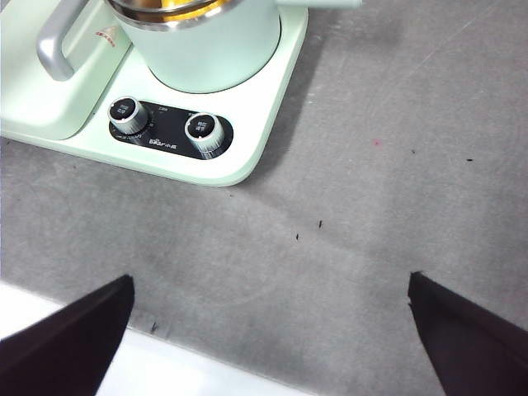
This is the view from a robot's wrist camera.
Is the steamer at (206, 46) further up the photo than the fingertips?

yes

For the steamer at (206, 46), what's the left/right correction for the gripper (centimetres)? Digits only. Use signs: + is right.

-6

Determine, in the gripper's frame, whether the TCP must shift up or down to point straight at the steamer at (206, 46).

up

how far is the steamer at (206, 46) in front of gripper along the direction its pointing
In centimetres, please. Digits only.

26

